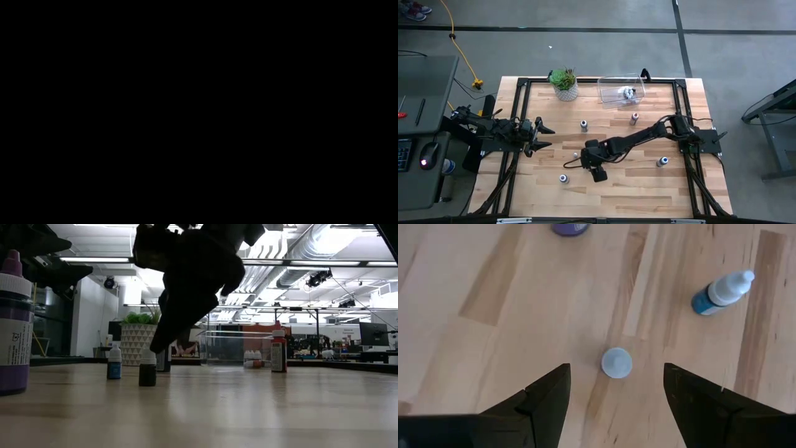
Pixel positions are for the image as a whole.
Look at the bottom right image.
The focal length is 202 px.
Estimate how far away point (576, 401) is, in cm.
14.3
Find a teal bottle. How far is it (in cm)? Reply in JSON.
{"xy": [721, 291], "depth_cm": 12.0}
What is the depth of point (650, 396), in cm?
14.4
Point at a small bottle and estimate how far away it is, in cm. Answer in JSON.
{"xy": [615, 362], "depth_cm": 11.1}
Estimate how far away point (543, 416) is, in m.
0.067
